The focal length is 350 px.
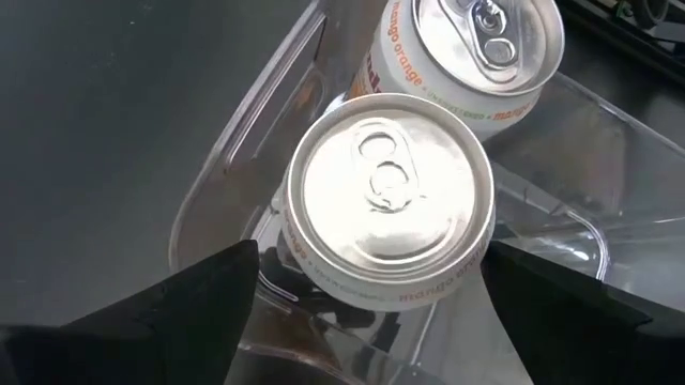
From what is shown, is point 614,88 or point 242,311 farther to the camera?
point 614,88

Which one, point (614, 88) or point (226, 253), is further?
point (614, 88)

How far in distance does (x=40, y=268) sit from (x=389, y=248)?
20.8 centimetres

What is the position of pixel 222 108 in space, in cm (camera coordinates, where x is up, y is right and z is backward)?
(5.8, -8.1, -22.7)

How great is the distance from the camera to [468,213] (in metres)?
0.098

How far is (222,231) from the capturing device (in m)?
0.211

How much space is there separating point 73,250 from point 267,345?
0.123 m

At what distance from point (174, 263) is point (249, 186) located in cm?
6.3

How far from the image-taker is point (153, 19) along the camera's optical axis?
0.233m

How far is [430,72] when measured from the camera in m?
0.111

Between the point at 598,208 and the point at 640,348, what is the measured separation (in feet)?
0.801

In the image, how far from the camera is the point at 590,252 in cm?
24.7

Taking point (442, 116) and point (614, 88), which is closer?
point (442, 116)

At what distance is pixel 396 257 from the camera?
93 mm

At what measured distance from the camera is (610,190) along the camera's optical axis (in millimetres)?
260

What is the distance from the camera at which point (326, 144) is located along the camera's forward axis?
4.01 inches

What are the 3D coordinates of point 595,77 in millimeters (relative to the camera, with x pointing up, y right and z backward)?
(99, 208, -286)

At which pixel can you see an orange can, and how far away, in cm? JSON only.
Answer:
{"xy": [387, 200], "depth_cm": 9.6}
